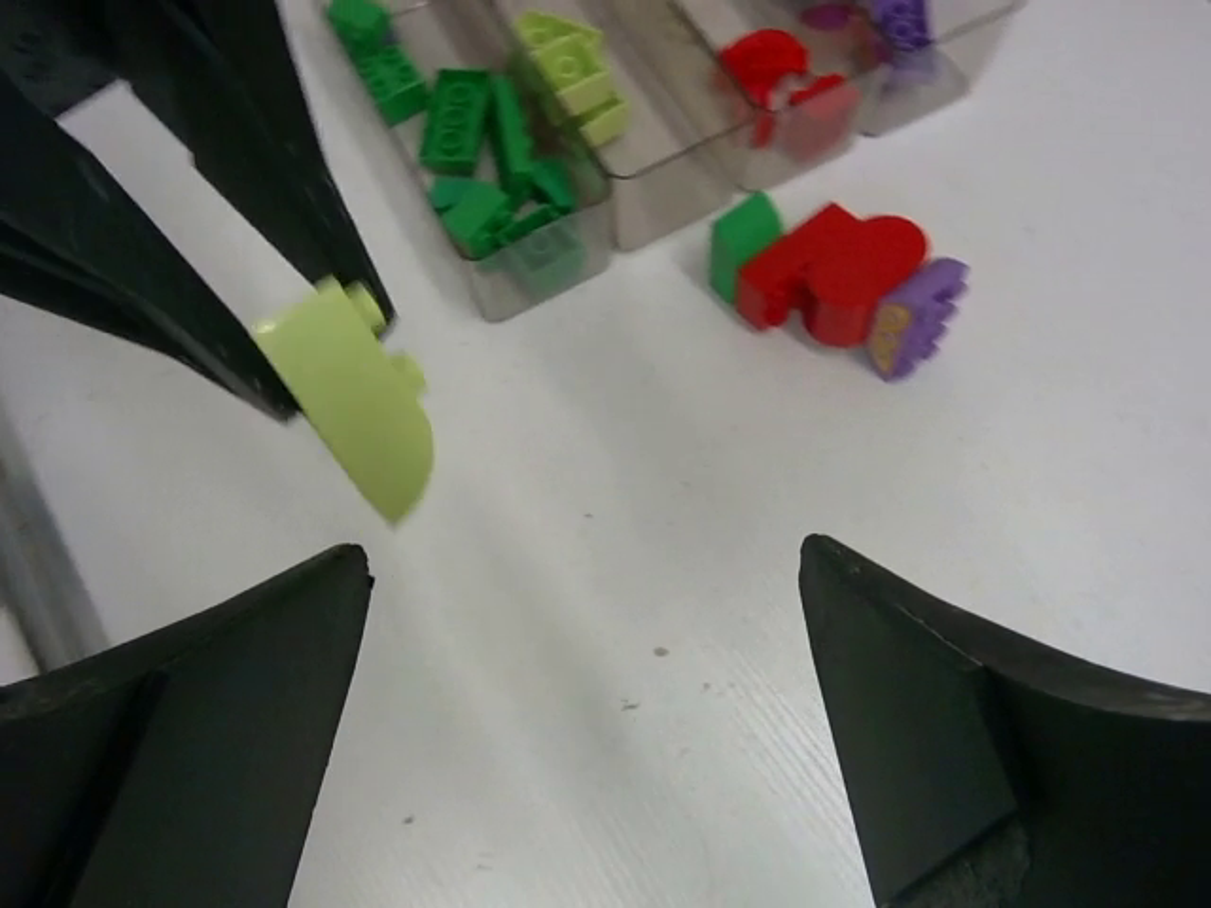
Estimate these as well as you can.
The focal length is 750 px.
Judging by eye, the purple brick at (x=914, y=313) is 13 inches from the camera.
